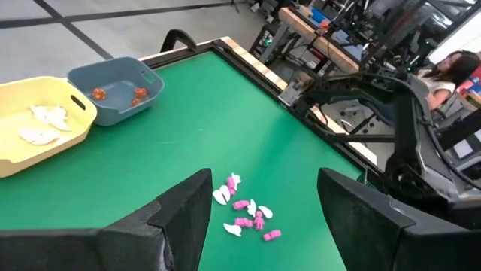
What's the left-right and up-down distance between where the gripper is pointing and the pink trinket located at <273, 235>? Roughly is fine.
Right by 5 cm / down by 27 cm
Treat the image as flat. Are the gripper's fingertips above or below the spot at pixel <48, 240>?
Above
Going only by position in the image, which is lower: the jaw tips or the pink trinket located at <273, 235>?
The pink trinket located at <273, 235>
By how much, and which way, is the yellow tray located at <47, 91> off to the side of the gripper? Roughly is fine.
Left by 30 cm
